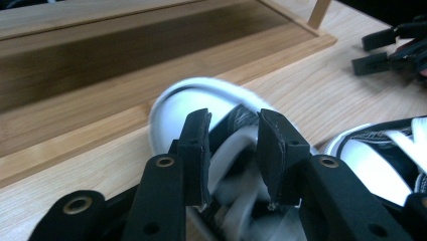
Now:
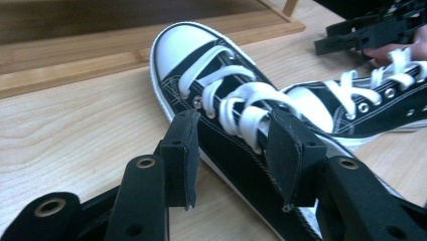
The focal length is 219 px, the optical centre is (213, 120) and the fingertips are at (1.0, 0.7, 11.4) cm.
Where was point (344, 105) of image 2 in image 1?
[425, 172]
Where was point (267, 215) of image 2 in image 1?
out of view
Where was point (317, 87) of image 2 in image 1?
[380, 142]
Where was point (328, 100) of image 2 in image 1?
[401, 164]
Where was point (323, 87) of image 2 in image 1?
[389, 142]
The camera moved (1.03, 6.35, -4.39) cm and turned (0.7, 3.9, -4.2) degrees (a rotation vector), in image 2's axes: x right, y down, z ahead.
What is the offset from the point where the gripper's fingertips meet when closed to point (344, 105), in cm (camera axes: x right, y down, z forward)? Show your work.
Same point in image 1: (425, 172)
Lens distortion: small
With the camera's turn undone = (425, 172) rotated by (-0.7, -3.9, 4.2) degrees = (394, 186)
Shift in y = 186 - 105 = 81 px
Pixels from centre = 186 - 120 = 66 px
Depth = (focal length * move down - pixels from centre * move ahead) / shift = (219 * 6.35 - 66 * (-4.39)) / 81 = (1390.65 - (-289.74)) / 81 = 1680.39 / 81 = 20.7 cm
Right of the camera = (x - centre x) * depth / focal length = (344 - 213) * 20.7 / 219 = 12.4 cm
Down from the camera = (y - centre y) * depth / focal length = (105 - 120) * 20.7 / 219 = -1.4 cm
From the fingertips = (right, down, depth) - fingertips = (12.4, -1.4, 20.7) - (1.0, 0.7, 11.4) = (11.4, -2.1, 9.3) cm
Between the fingers? no
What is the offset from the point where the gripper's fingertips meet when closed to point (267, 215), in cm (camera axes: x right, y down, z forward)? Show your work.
Same point in image 1: out of view, so can't triangulate
Depth ~ 14.7 cm
Right of the camera = (x - centre x) * depth / focal length = (267 - 213) * 14.7 / 219 = 3.6 cm
Down from the camera = (y - centre y) * depth / focal length = (215 - 120) * 14.7 / 219 = 6.4 cm
From the fingertips = (right, down, depth) - fingertips = (3.6, 6.4, 14.7) - (1.0, 0.7, 11.4) = (2.6, 5.7, 3.3) cm
Between the fingers? no
